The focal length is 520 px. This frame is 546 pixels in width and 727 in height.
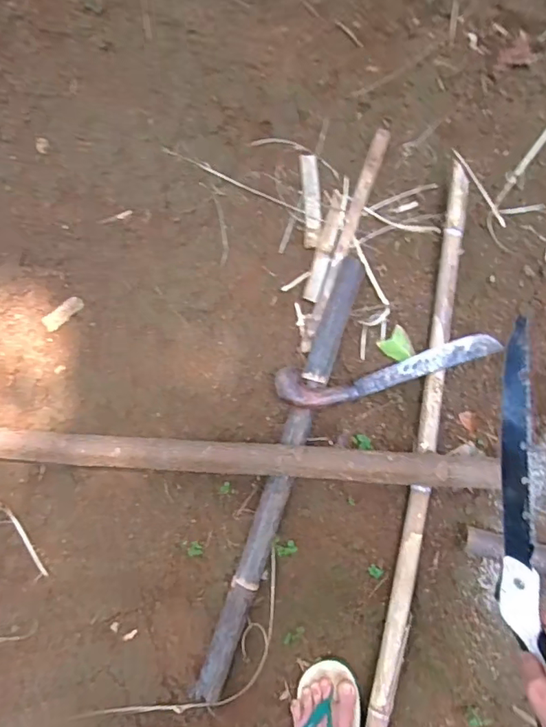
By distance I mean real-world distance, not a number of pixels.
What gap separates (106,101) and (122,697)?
3.638ft

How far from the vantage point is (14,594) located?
95.1 centimetres

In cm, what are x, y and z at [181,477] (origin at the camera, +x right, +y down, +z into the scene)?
(-16.7, 20.8, 95.3)

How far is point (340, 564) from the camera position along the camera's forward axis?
3.040ft

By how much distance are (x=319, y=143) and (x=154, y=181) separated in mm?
319

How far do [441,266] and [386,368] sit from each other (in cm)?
20.4

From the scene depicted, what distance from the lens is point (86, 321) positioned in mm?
987

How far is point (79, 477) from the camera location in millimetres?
963

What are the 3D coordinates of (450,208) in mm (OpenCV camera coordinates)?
(312, -273, 920)

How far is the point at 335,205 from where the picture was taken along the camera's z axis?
970 millimetres

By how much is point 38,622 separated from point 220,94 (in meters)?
1.04

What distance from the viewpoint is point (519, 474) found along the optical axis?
1.958 feet

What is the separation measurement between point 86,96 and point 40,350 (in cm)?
49.8

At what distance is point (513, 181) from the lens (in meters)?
0.96

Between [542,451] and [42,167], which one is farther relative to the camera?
[42,167]

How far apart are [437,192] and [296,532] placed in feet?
2.21

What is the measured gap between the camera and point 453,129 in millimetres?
977

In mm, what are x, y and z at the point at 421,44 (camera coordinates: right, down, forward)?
(284, -610, 998)

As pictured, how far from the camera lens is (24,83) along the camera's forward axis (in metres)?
1.01
